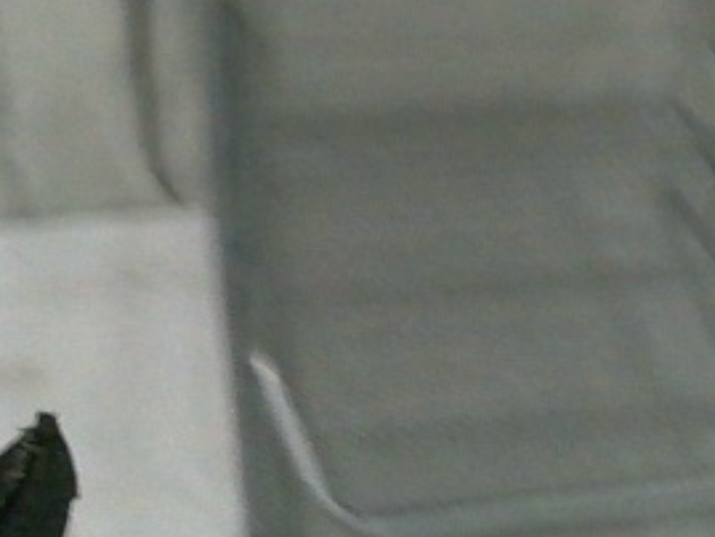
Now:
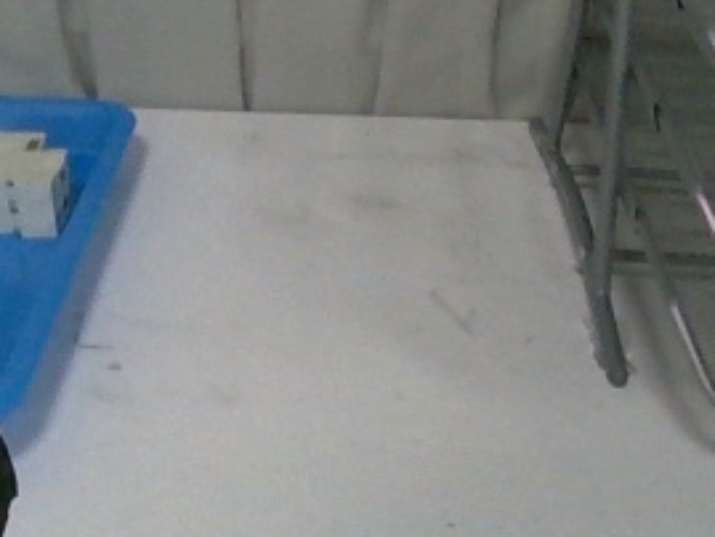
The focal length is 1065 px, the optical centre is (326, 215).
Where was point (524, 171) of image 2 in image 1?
[200, 297]
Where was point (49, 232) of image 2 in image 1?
out of view
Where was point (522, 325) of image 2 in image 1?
out of view
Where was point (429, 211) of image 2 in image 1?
[77, 382]
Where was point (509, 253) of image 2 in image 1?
[163, 443]
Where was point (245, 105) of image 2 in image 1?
out of view
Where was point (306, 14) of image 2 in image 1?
out of view
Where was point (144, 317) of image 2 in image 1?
out of view
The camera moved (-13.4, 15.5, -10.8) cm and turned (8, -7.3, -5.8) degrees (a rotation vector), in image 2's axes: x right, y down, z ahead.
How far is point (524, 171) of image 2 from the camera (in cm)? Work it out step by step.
Same point in image 1: (200, 297)
Lens distortion: small
With the camera's turn undone = (200, 297) rotated by (-8, 7.3, 5.8) degrees = (320, 441)
Parallax in y = 441 - 171 = 270 px
Pixels from centre = 441 - 215 = 226 px
Depth = (focal length · move down - pixels from centre · move ahead) / parallax = (1065 · 15.5 - 226 · (-10.8)) / 270 = (16507.5 - (-2440.8)) / 270 = 18948.3 / 270 = 70.2 cm
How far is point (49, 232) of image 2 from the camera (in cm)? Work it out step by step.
Same point in image 1: out of view, so can't triangulate
Depth by eye ≈ 60.5 cm
